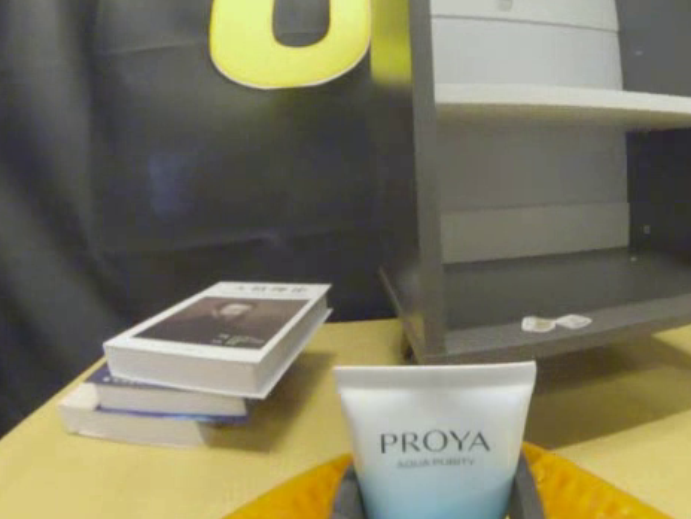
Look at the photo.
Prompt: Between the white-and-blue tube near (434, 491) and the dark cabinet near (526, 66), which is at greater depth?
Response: dark cabinet

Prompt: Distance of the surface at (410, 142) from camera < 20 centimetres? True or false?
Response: False.

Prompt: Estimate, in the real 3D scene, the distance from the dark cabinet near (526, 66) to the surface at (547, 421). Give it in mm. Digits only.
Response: 536

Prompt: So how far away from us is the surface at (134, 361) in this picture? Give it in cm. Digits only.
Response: 44.4

